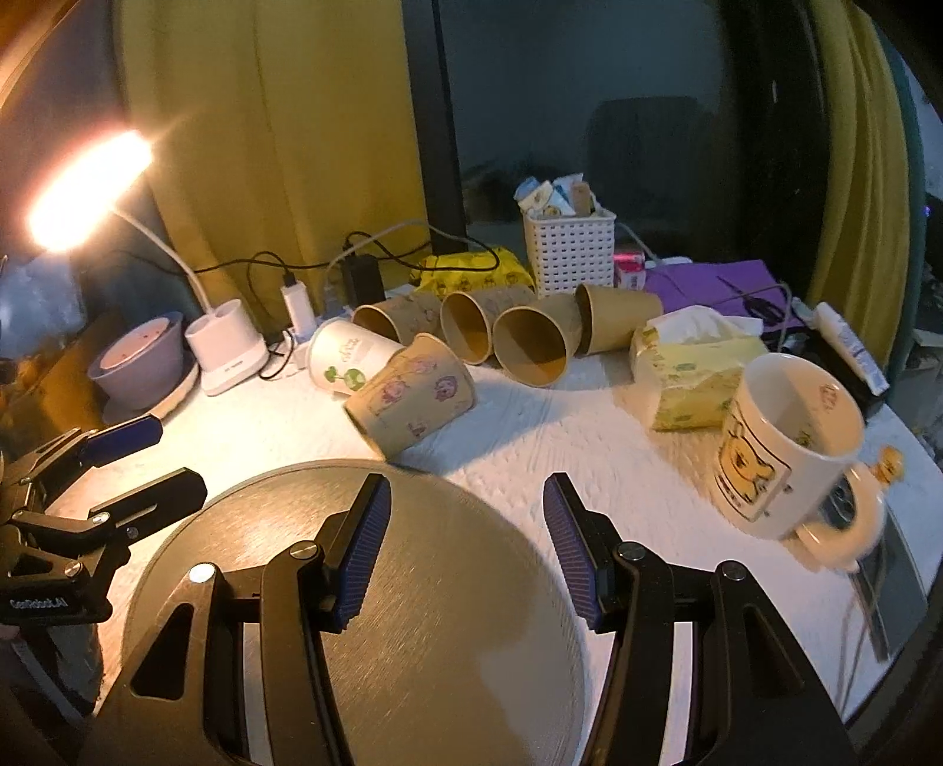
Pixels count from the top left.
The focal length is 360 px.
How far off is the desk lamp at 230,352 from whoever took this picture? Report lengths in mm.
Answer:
400 millimetres, roughly.
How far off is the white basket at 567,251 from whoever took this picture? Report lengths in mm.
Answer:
378 millimetres, roughly.
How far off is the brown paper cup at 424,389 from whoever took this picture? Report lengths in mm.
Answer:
252 millimetres, roughly.
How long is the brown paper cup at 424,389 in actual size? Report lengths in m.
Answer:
Looks like 0.087 metres.
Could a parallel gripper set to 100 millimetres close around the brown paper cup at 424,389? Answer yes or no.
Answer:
yes
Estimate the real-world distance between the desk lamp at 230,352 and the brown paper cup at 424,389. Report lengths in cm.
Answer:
Best guess: 31.7 centimetres.
